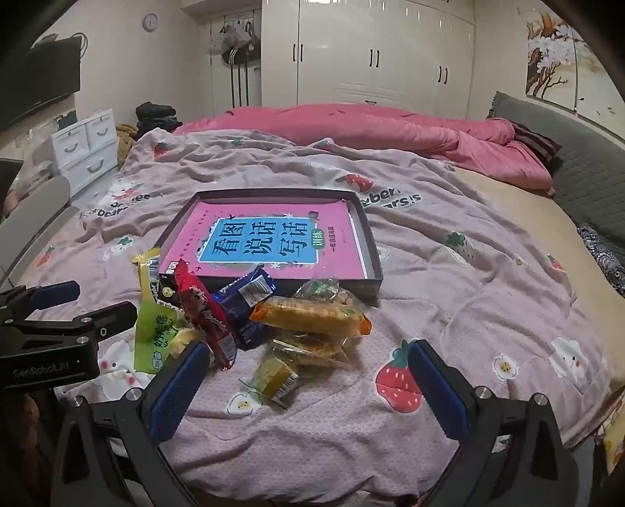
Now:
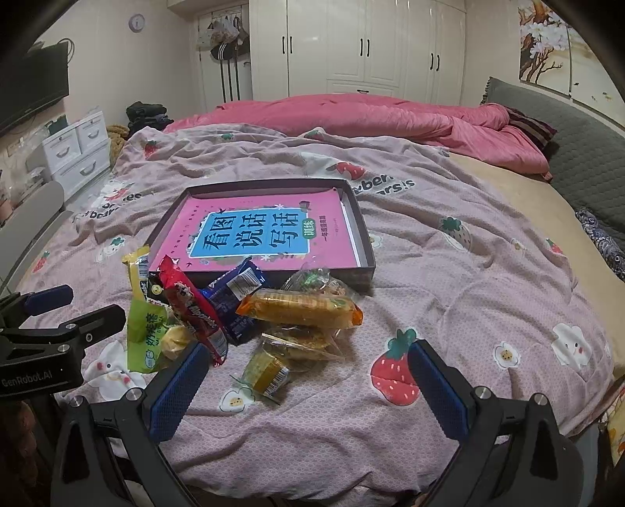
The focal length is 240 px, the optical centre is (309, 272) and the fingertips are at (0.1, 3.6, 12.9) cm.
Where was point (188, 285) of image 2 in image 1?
[202, 289]
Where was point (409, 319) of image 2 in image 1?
[413, 330]
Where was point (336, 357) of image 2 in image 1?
[343, 364]
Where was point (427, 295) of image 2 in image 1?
[432, 307]
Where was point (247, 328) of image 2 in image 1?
[256, 333]
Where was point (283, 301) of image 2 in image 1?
[296, 309]
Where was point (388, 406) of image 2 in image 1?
[392, 412]
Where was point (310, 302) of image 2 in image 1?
[321, 311]
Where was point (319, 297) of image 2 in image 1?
[329, 306]
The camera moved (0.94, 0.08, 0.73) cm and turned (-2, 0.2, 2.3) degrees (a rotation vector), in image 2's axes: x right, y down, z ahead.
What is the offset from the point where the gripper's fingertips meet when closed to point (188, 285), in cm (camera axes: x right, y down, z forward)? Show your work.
Same point in image 1: (202, 289)
Lens distortion: too large to triangulate
Depth by eye ≈ 17.7 cm
Right of the camera ≈ -9.9 cm
Down from the camera ≈ 1.0 cm
From the fingertips = (right, down, depth) − fingertips = (-9.9, 1.0, 17.7) − (0.1, 3.6, 12.9) = (-10.0, -2.6, 4.8) cm
Is that point where the fingertips would close? no
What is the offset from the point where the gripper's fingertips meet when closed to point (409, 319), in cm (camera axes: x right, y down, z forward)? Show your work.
Same point in image 1: (413, 330)
Lens distortion: small
Without the rotation = (413, 330) rotated by (2, -0.2, -2.3) degrees = (413, 317)
Disparity in x = 413 − 409 = 4 px, too small to triangulate
Depth by eye ≈ 20.5 cm
Right of the camera ≈ 9.2 cm
Down from the camera ≈ 4.3 cm
From the fingertips = (right, down, depth) − fingertips = (9.2, 4.3, 20.5) − (0.1, 3.6, 12.9) = (9.1, 0.7, 7.6) cm
Is that point where the fingertips would close? no
